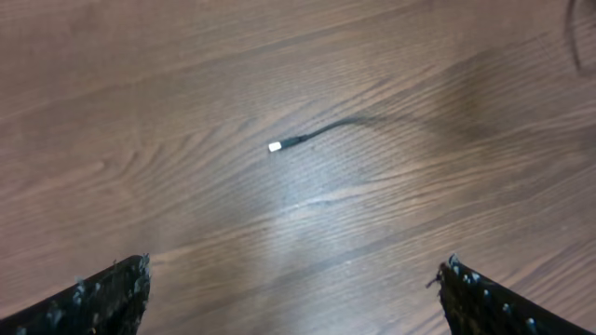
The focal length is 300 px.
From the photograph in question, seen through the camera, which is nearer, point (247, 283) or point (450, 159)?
point (247, 283)

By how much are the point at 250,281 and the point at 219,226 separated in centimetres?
7.1

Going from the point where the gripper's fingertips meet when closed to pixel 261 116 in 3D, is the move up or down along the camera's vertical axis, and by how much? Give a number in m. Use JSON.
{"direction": "up", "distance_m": 0.098}

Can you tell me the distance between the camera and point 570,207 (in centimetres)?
39.2

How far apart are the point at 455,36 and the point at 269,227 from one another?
1.228 feet

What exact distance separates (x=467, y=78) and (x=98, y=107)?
0.485 metres

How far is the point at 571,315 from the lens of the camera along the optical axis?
36.3 centimetres

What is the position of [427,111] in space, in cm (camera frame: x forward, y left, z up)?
(40.2, -17.2, 7.6)

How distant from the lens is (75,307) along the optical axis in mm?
65

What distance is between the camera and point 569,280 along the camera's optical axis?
372mm

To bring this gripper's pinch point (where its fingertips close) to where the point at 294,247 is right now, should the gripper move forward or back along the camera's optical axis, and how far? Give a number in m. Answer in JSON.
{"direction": "forward", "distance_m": 0.256}

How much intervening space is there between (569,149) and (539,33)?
0.584ft

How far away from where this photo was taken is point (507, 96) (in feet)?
1.373

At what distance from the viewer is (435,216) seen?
37.4 cm

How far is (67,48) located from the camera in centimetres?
37.6

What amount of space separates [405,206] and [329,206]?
0.314 ft

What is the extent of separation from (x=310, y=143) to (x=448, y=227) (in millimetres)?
199

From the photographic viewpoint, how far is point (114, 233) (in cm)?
33.6

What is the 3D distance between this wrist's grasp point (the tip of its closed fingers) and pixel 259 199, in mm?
267

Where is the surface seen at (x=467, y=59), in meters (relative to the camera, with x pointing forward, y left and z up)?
(0.425, -0.239, 0.155)

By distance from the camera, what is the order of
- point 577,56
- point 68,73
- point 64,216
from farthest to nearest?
point 577,56 > point 68,73 > point 64,216

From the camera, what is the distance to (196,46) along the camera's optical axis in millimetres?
392

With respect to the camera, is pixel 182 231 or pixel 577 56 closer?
pixel 182 231

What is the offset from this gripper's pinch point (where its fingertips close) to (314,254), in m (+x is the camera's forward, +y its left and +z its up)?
(0.256, -0.019, -0.067)

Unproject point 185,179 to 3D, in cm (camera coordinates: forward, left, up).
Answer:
(35.6, 13.3, -1.3)

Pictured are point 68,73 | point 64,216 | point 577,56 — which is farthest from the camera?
point 577,56
